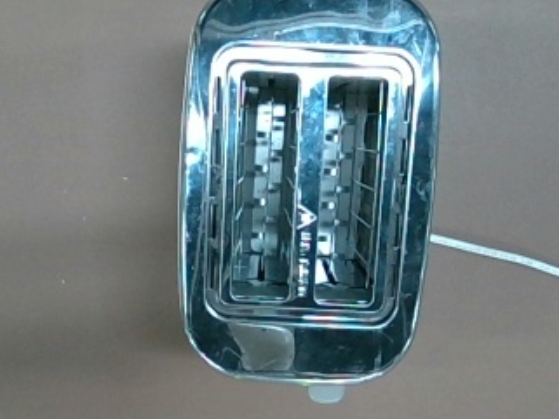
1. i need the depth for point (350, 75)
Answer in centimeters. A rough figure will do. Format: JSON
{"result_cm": 41}
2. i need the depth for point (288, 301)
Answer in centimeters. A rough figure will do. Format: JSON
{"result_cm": 42}
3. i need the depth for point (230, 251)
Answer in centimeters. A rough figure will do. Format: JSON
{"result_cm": 42}
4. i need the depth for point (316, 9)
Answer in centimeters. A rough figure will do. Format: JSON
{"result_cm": 40}
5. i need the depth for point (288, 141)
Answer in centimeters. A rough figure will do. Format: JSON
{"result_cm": 51}
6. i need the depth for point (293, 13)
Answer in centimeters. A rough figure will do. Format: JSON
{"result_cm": 40}
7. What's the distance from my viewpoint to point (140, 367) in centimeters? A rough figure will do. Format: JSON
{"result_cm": 61}
